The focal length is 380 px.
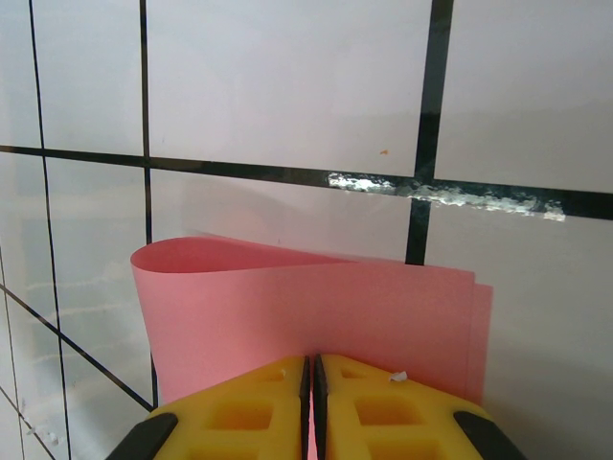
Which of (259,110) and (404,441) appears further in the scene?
(259,110)

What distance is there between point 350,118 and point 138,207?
94 millimetres

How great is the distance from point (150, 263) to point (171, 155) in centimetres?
3.5

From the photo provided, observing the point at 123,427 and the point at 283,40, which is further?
the point at 123,427

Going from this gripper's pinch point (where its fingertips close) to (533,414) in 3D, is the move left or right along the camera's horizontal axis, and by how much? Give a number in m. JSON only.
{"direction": "right", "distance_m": 0.038}

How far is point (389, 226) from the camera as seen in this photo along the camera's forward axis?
0.078 m

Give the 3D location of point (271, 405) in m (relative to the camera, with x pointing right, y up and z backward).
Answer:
(-0.006, -0.031, -0.068)

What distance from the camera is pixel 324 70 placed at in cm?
8.3

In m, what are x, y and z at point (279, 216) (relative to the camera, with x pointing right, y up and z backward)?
(-0.007, 0.005, -0.097)

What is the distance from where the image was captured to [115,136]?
14.3 centimetres

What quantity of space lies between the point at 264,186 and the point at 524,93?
0.199 feet

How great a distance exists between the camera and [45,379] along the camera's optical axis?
23.9cm

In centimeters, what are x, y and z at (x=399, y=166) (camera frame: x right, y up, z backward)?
(1.9, 1.3, -7.5)

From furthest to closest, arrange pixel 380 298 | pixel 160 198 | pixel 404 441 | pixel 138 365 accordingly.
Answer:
pixel 138 365 → pixel 160 198 → pixel 380 298 → pixel 404 441

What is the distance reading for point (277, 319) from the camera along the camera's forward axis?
0.305ft

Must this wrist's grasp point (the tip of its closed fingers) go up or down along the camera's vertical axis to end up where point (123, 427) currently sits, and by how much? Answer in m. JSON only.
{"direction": "down", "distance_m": 0.056}

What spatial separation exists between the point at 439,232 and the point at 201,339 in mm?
71

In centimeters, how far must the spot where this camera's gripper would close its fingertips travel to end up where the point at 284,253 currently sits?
3.1

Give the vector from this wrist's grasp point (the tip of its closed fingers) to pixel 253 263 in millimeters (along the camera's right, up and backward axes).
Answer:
(-16, 27, -9)

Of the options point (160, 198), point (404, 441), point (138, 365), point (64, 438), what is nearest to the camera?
point (404, 441)

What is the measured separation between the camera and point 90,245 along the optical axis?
17.0 cm

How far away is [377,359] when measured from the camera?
8.1 centimetres

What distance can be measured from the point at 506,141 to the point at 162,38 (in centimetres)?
10.6

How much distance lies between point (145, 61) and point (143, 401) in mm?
132

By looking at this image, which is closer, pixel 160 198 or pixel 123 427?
pixel 160 198

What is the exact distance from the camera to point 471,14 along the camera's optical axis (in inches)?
2.50

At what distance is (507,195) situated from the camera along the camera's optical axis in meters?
0.064
